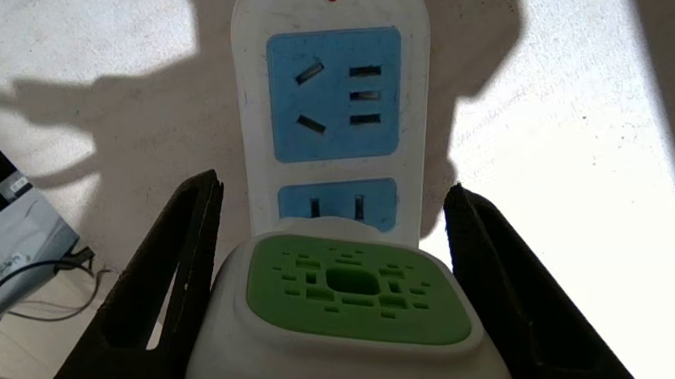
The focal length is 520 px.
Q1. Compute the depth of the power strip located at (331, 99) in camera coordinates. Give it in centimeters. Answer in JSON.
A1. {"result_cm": 16}

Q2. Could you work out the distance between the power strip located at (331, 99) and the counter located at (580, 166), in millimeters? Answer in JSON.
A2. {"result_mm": 106}

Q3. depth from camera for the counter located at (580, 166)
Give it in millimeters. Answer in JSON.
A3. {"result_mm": 206}

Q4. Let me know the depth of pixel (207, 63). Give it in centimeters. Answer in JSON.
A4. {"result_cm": 17}

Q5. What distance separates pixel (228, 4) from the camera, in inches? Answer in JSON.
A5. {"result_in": 7}

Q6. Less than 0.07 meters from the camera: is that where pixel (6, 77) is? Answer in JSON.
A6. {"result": false}

